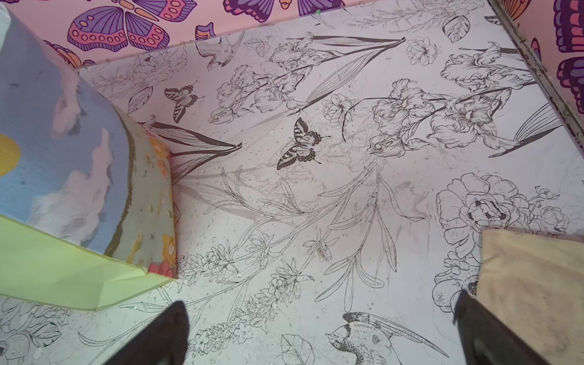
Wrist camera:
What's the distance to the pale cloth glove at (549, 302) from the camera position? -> 253 millimeters
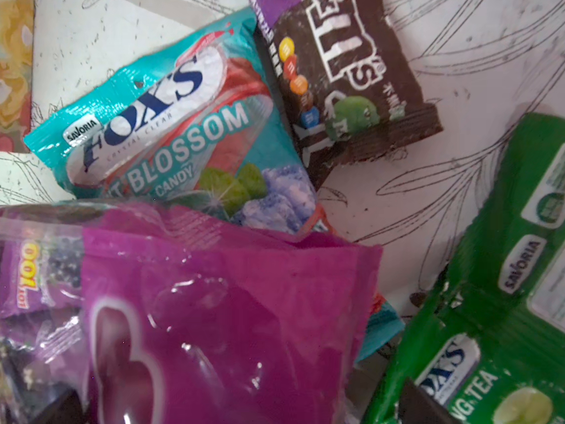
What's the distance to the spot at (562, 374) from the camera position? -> 119 millimeters
